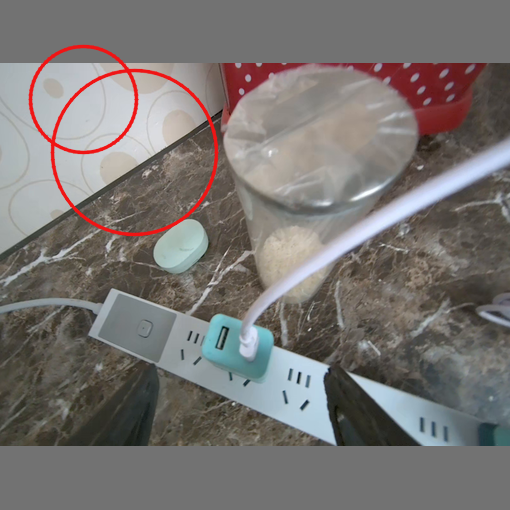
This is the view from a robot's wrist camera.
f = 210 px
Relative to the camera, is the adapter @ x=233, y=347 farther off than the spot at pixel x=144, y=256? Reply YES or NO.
NO.
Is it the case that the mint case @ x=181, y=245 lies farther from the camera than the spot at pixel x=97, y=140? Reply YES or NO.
NO.
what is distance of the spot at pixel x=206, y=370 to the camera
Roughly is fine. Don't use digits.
Sixteen centimetres.
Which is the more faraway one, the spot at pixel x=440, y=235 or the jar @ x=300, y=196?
The spot at pixel x=440, y=235.
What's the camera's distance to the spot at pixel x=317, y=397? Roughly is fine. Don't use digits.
Fifteen centimetres.
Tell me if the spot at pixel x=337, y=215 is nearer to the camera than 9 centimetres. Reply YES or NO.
YES.
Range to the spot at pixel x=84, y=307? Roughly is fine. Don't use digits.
Twenty-three centimetres.
